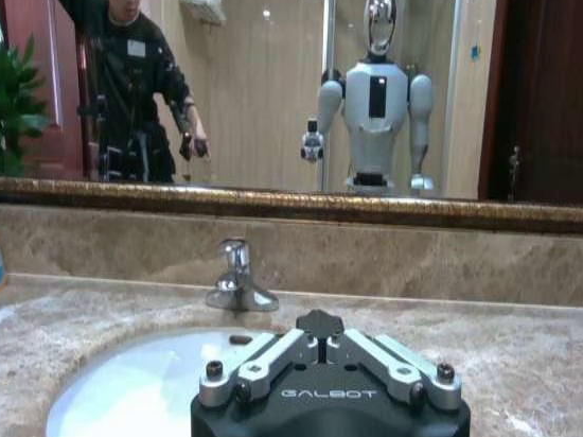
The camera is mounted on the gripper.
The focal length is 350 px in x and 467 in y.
### For this image, determine the depth of the point at (117, 42).
About 114.2cm.

### how much further back is the point at (511, 172) compared to the point at (513, 225)
About 97.4cm.

### So how much further back is the point at (306, 64) than the point at (11, 76), then?
About 133.4cm.

